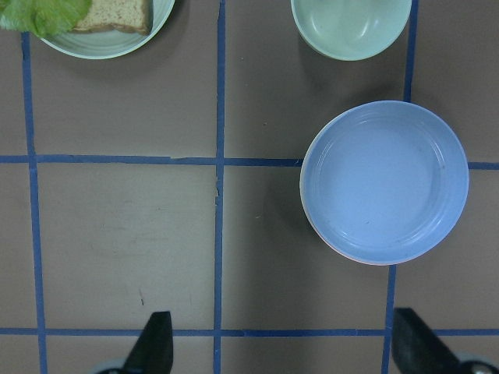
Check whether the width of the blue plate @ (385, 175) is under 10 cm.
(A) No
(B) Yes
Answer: A
